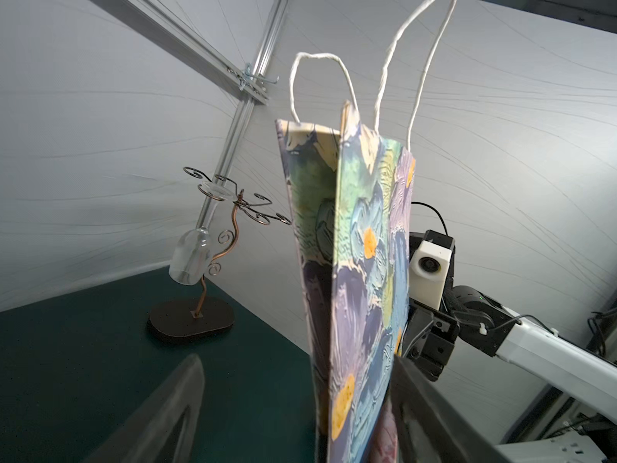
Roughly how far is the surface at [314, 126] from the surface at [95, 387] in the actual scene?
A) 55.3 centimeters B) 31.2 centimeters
A) 55.3 centimeters
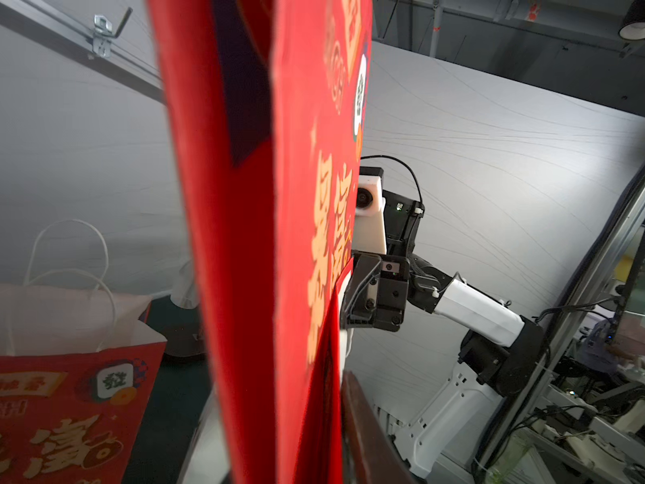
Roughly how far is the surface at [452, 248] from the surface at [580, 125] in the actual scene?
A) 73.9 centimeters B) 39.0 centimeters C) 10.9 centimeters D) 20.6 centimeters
B) 39.0 centimeters
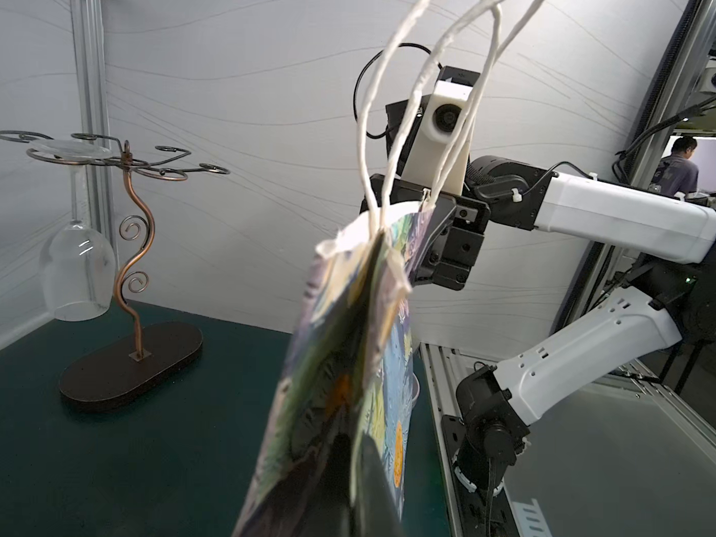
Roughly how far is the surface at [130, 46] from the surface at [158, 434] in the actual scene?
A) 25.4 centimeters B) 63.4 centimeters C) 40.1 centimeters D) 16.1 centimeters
B) 63.4 centimeters
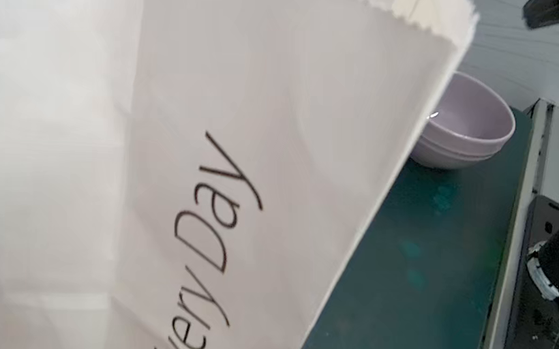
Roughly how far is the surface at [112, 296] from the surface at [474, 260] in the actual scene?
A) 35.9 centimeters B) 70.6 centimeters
A) 35.9 centimeters
